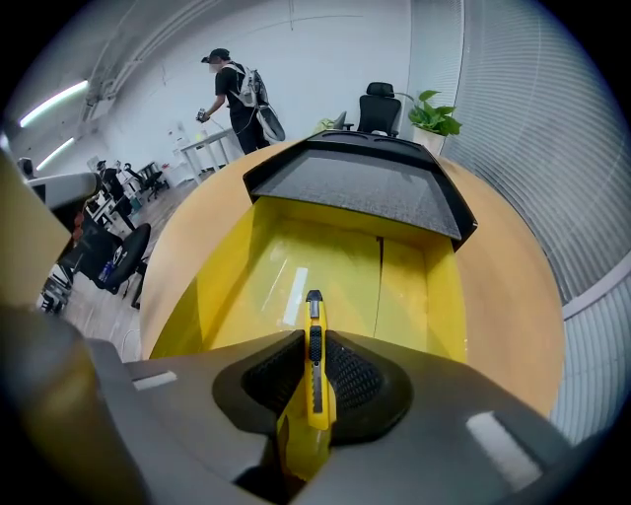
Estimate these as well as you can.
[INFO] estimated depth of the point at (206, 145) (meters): 1.308
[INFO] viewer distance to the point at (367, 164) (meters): 0.171
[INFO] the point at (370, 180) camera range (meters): 0.146
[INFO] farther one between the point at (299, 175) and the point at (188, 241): point at (188, 241)
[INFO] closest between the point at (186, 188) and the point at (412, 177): point at (412, 177)
